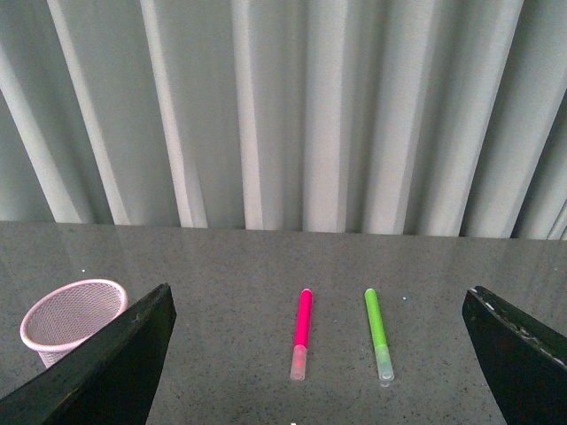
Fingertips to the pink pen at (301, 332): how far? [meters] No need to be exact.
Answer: Measured from the fingertips, the pink pen at (301, 332) is 0.34 meters away.
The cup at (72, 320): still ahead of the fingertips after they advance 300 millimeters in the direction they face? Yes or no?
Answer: no
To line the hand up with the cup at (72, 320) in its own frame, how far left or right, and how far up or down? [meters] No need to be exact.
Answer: The in-plane displacement from the gripper axis to the cup at (72, 320) amounts to 0.23 meters left and 0.20 meters down.
